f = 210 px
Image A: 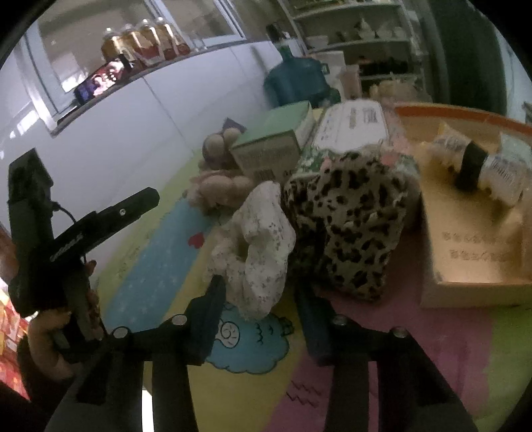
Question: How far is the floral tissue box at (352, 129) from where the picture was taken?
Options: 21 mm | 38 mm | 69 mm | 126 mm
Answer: 126 mm

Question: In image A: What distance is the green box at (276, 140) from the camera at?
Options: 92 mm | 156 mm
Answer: 156 mm

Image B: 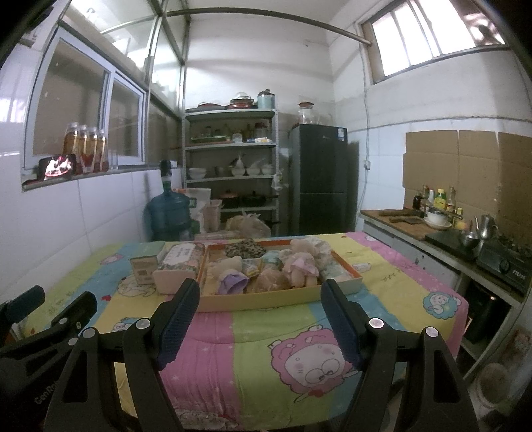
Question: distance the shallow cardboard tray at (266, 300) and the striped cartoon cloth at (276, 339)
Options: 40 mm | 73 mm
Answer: 73 mm

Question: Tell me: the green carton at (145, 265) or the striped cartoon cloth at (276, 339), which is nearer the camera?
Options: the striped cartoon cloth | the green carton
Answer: the striped cartoon cloth

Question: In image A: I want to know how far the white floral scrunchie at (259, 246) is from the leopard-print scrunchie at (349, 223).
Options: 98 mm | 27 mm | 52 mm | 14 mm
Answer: 52 mm

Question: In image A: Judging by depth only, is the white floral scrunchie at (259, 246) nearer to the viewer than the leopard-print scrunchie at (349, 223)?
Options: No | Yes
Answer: No

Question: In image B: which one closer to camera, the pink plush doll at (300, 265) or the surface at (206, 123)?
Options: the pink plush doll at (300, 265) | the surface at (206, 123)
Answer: the pink plush doll at (300, 265)

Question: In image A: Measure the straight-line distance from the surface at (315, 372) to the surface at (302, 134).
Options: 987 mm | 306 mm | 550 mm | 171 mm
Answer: 171 mm

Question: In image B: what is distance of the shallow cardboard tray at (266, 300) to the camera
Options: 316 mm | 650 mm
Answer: 316 mm

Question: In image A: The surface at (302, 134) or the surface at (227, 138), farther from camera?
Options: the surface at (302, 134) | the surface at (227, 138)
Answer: the surface at (227, 138)

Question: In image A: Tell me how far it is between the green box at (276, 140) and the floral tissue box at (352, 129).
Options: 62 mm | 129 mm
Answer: 62 mm

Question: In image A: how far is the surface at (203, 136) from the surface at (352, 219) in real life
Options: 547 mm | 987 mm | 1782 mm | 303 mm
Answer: 547 mm

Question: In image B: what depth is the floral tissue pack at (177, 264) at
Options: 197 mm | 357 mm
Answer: 357 mm

